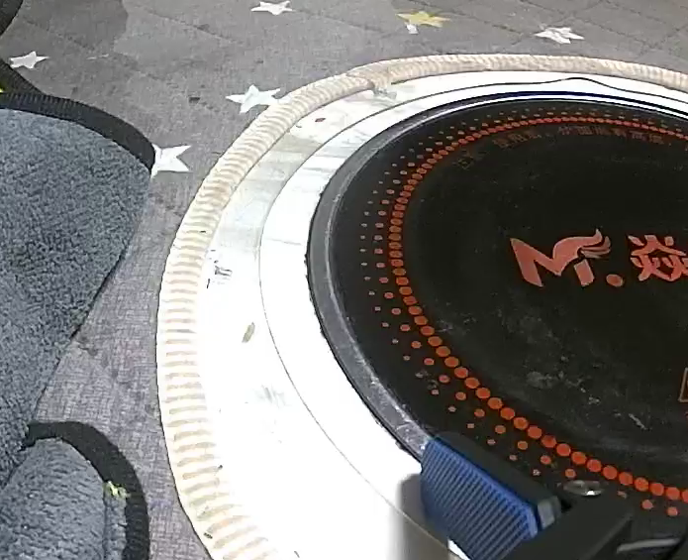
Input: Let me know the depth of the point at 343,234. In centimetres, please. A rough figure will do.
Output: 22 cm
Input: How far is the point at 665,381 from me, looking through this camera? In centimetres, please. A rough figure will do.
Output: 18 cm
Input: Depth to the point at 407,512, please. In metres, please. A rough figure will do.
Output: 0.15 m
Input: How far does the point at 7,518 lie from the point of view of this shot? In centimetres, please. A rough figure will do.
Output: 11 cm
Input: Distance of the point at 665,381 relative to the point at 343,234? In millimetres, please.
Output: 103 mm
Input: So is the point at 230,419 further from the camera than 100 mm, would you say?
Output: Yes
